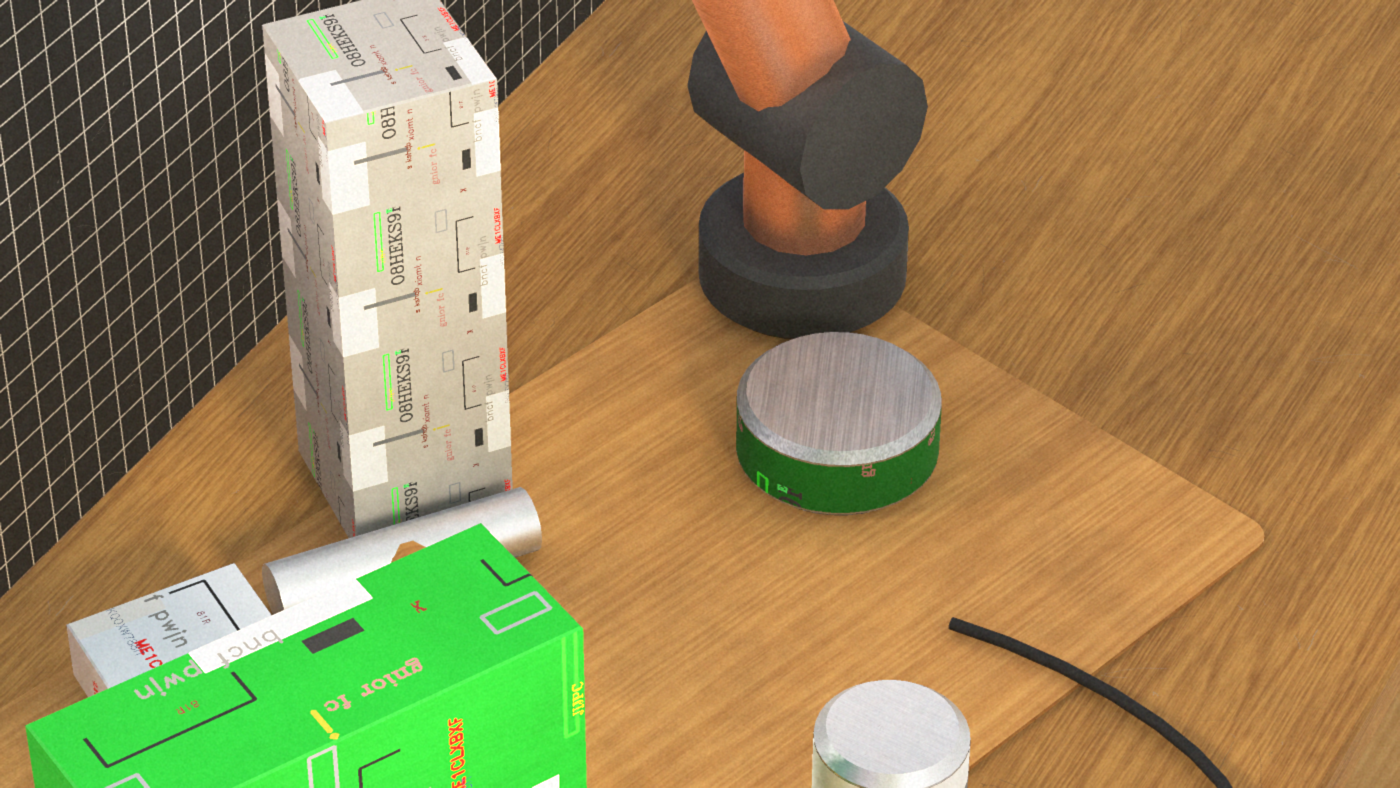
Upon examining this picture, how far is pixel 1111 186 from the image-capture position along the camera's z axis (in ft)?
5.685

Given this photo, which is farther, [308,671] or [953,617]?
[953,617]

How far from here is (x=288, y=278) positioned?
4.978 feet

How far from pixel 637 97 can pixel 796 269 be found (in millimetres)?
197

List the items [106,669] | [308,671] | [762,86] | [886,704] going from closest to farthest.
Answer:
[308,671] → [886,704] → [106,669] → [762,86]

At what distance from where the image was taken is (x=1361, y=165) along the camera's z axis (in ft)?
5.728

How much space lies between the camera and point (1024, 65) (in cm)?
180.7

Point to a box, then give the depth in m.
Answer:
[391,257], 1.448 m

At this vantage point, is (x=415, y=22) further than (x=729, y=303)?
No

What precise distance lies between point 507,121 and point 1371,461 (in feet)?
1.457

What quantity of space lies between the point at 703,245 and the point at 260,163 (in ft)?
1.674

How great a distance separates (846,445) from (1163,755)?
187 mm

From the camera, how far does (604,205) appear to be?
67.73 inches

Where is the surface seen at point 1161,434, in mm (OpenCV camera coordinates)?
(195, 17, 1598)

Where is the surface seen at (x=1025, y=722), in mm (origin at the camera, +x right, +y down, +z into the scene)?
(126, 127, 1463)

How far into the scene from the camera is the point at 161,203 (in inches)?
79.02

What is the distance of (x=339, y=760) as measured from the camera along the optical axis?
1141mm

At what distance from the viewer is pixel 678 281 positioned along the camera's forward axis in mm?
1678
